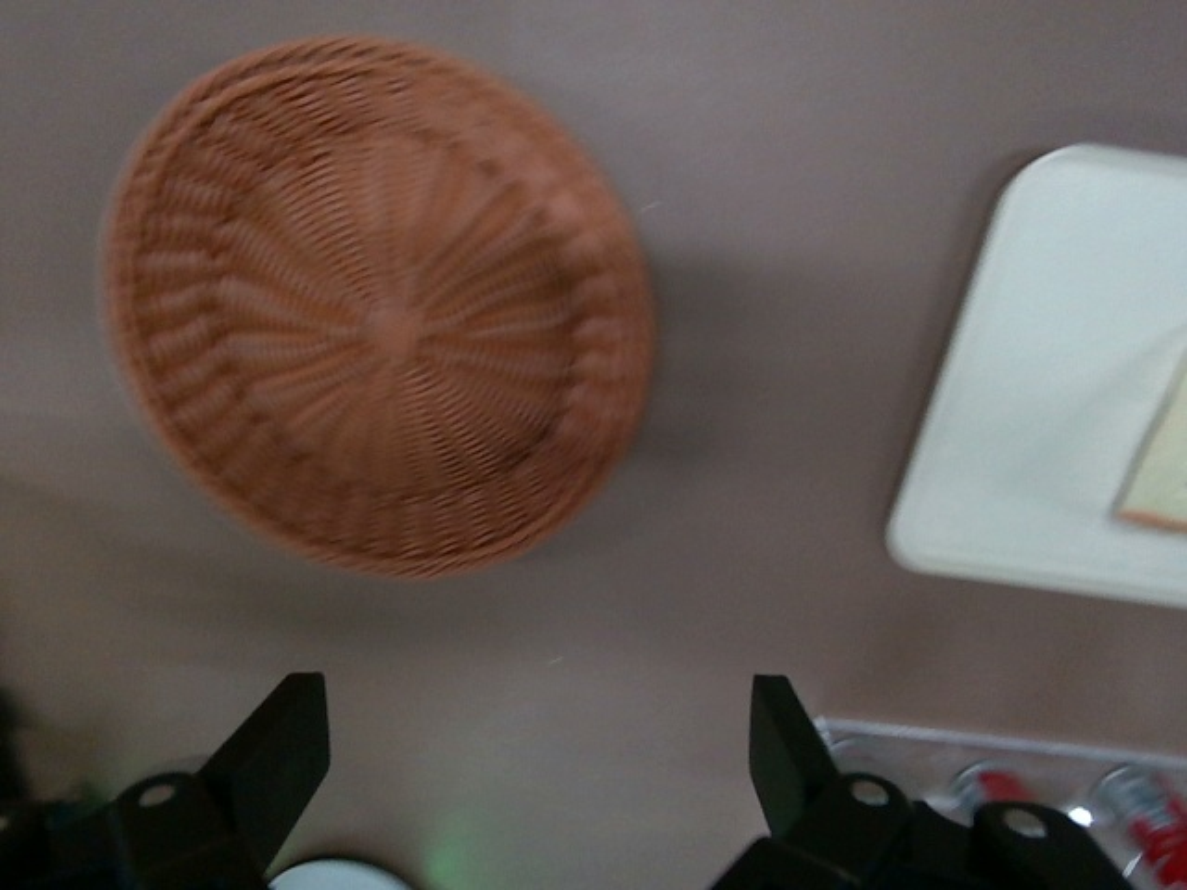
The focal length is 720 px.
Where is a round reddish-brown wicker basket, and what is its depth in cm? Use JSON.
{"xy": [381, 297], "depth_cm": 42.2}
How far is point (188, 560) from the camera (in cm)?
51.3
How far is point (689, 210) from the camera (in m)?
0.405
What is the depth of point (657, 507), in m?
0.482
